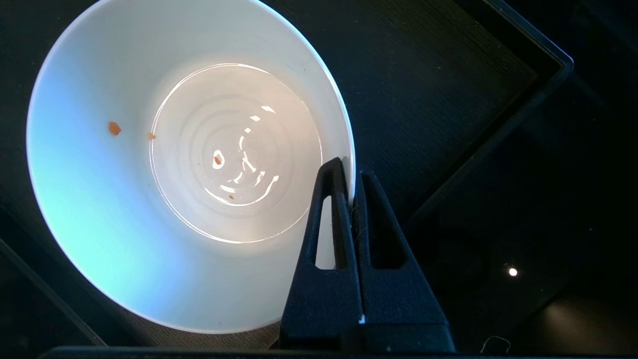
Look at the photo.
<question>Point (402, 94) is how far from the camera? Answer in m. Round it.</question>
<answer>0.16 metres.</answer>
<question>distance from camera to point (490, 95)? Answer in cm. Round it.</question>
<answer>15 centimetres.</answer>
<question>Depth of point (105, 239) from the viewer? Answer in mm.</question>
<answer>145 millimetres.</answer>
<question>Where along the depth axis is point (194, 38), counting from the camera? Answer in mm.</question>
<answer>144 millimetres.</answer>
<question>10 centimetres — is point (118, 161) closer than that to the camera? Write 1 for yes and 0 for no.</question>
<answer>0</answer>
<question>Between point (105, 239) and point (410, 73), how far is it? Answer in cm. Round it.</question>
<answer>16 centimetres.</answer>
